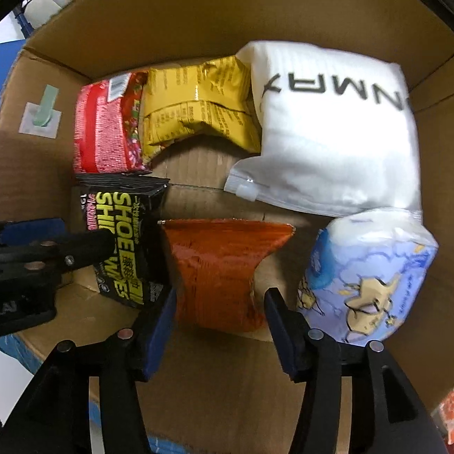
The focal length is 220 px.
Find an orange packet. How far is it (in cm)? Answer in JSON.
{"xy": [221, 272], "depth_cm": 11.0}
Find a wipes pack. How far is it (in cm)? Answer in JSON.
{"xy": [127, 244], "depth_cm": 15.1}
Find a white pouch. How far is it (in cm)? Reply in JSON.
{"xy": [336, 129], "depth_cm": 7.6}
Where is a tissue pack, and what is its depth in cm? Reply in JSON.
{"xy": [371, 279], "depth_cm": 7.4}
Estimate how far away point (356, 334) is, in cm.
8.8
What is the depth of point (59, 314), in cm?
14.5
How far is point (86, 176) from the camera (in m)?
0.143
